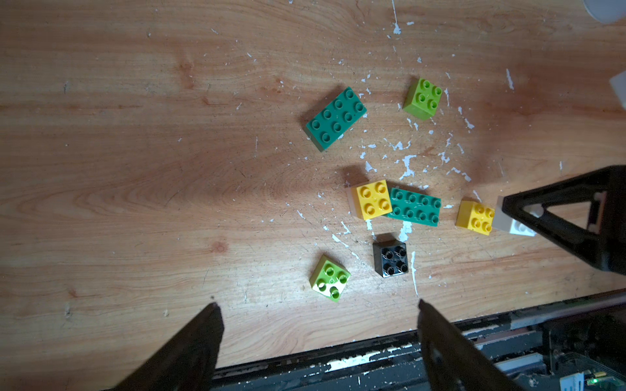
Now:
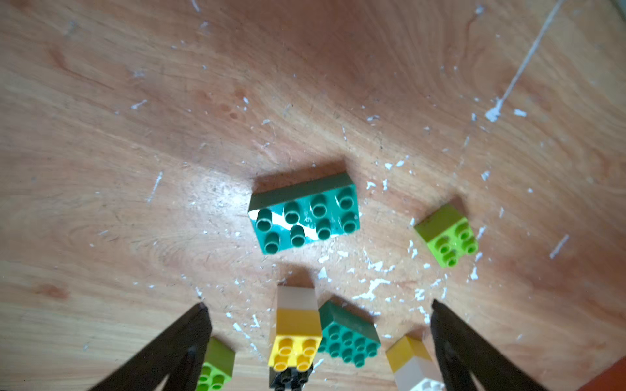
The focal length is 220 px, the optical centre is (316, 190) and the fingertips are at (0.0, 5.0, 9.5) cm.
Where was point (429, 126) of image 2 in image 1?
[370, 51]
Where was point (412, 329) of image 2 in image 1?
[464, 192]
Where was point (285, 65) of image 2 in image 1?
[291, 59]
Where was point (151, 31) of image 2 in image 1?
[236, 73]
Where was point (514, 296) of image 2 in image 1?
[517, 130]
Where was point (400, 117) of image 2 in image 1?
[353, 54]
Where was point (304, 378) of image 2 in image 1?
[403, 260]
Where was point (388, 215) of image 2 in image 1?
[382, 108]
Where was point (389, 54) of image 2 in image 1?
[331, 32]
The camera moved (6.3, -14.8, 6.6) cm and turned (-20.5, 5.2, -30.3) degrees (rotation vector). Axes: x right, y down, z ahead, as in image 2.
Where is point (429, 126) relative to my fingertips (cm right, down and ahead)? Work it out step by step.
In image 1: (370, 51)
Lens distortion: small, but non-square pixels can throw off triangulation
Depth by eye ≈ 14.1 cm
Right of the camera ≈ 7.2 cm
Down from the camera ≈ -3.8 cm
From the fingertips = (right, down, depth) − fingertips = (7.2, -3.8, 14.1) − (0.0, 5.0, 9.5) = (7.2, -8.8, 4.6) cm
Is that point where the fingertips would close? no
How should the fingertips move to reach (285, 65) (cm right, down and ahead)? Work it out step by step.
In image 1: (291, 59)
Lens distortion: small, but non-square pixels can throw off triangulation
Depth by eye ≈ 11.4 cm
Right of the camera ≈ -1.6 cm
Down from the camera ≈ -6.0 cm
From the fingertips = (right, down, depth) − fingertips = (-1.6, -6.0, 11.4) − (0.0, 5.0, 9.5) = (-1.6, -11.0, 1.9) cm
Is that point where the fingertips would close? no
